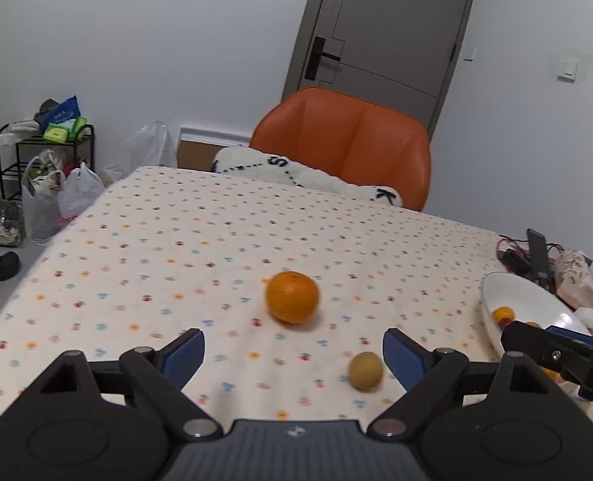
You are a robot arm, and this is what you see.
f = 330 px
Please tell me the depth of the surface at (x=258, y=322) as seen from the camera. (Unit: centimeters) A rough figure will do. Say it as you would aloud.
=> Twenty-five centimetres
The surface at (x=385, y=368) and the surface at (x=221, y=398): which is further from the camera?
=> The surface at (x=385, y=368)
Give the depth of the surface at (x=192, y=42) relative to the camera. (Unit: centimeters) A rough figure will do. Say it as you would aloud.
=> One hundred thirty-six centimetres
For this image, determine the depth of the surface at (x=476, y=182). (Unit: centimeters) A rough figure will do. Say it as you would aloud.
=> One hundred thirty-three centimetres
